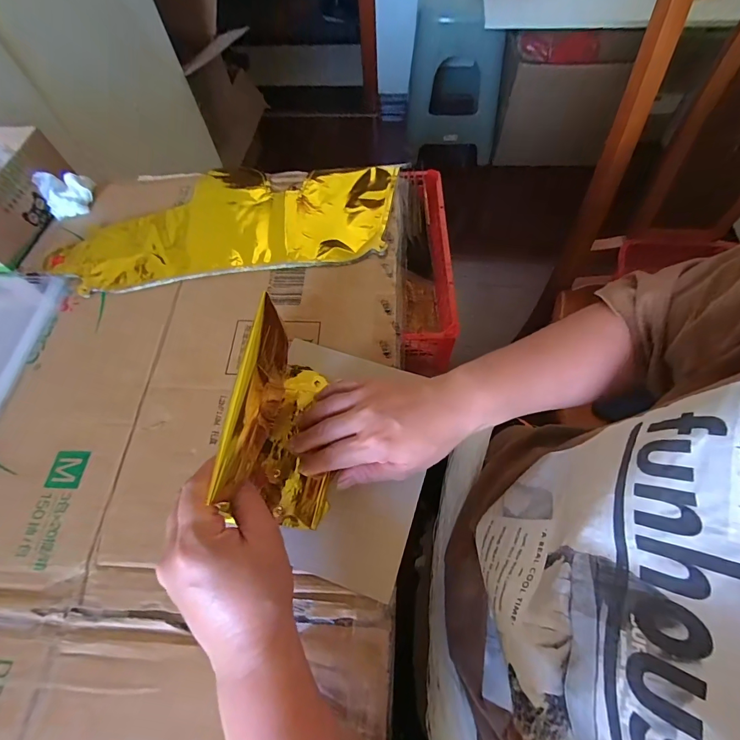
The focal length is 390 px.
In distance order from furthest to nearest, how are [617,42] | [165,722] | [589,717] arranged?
[617,42] > [165,722] > [589,717]

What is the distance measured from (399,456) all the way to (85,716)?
0.283m

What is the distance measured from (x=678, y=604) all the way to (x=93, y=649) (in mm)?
376

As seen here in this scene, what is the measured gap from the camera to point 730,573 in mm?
170

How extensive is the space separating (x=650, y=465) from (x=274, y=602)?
0.224 meters

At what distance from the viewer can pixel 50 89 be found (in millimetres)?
1158

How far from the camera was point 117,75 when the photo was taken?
1.152 metres

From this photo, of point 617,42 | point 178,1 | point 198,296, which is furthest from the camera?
point 617,42

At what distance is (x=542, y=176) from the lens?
1.687 metres

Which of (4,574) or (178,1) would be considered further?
(178,1)

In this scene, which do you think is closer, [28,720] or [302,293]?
[28,720]

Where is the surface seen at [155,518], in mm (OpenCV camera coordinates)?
(-180, 124, 323)

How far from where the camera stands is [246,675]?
0.676 ft

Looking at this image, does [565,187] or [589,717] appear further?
[565,187]

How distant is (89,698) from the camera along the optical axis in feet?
0.893

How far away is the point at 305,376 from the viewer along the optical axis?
14.90 inches

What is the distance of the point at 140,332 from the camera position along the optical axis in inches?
16.38

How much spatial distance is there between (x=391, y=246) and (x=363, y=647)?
1.290ft

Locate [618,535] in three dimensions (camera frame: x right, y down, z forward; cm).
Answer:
(13.6, 9.0, 21.1)

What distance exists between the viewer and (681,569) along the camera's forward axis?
18.3cm

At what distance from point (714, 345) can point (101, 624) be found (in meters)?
0.471

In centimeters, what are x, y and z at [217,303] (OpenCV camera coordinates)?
(-16.8, -7.3, 42.5)

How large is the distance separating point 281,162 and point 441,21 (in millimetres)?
829
